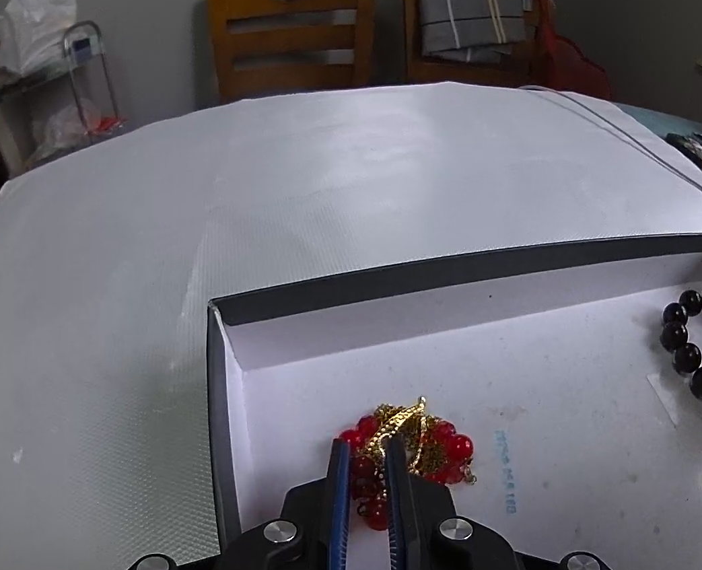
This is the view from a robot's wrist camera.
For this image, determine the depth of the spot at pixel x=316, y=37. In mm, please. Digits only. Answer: 923
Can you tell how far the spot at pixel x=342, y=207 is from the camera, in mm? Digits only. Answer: 249
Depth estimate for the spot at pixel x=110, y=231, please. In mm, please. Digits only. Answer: 247
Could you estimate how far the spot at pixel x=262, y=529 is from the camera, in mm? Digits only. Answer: 70
